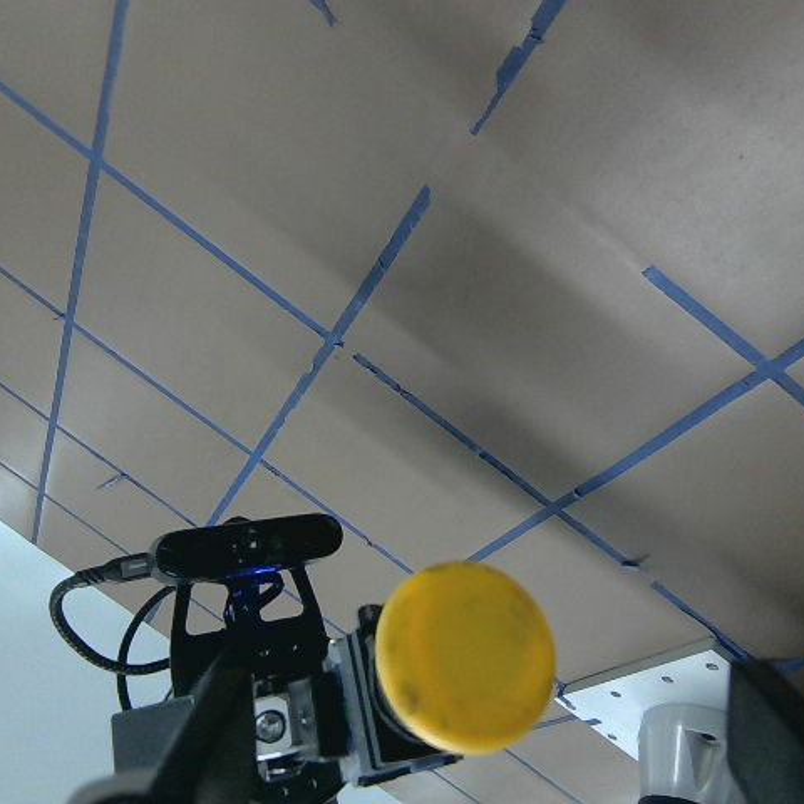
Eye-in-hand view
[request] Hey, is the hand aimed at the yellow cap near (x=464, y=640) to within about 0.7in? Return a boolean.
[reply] True
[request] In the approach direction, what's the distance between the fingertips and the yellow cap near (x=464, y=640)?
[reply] 0.006m.
